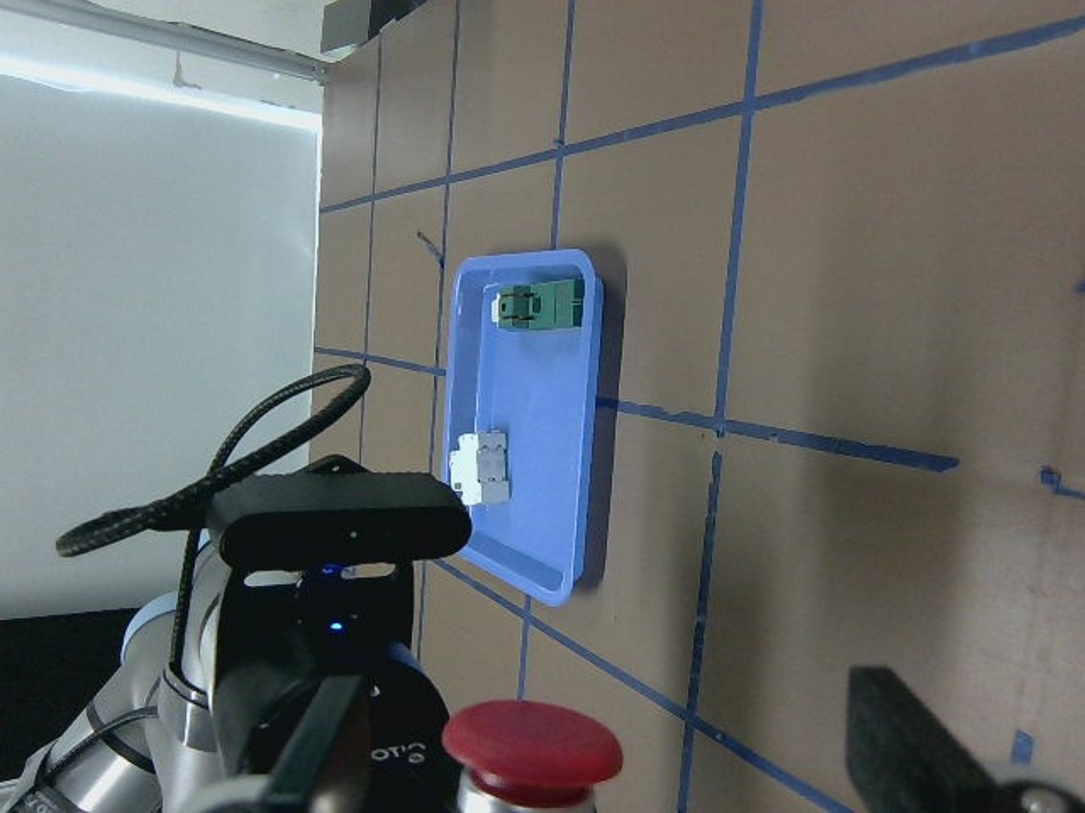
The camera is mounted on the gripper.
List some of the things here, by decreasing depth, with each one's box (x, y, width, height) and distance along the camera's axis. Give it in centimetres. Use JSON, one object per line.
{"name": "white plastic connector", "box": [449, 432, 61, 74], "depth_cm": 83.9}
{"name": "blue plastic tray", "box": [444, 249, 158, 357], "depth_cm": 80.9}

